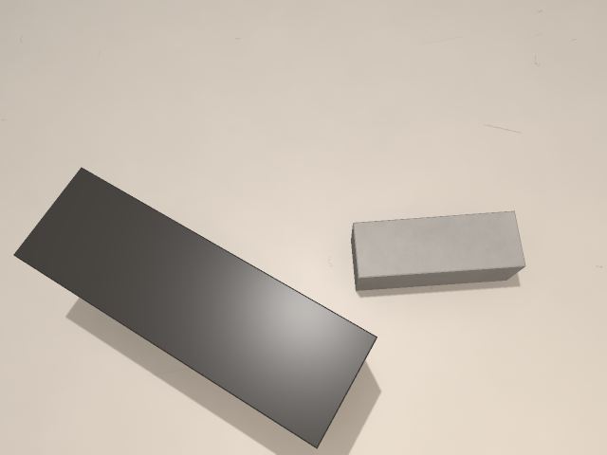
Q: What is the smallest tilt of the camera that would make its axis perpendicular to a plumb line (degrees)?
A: around 71°
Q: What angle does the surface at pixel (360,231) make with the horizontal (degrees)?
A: around 0°
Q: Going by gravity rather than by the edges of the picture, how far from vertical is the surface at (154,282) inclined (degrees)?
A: around 90°
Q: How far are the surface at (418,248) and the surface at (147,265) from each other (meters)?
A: around 0.20 m
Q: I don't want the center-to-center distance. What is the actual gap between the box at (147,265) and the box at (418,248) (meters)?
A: around 0.04 m
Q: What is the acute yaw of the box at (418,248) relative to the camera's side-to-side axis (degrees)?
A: around 3°
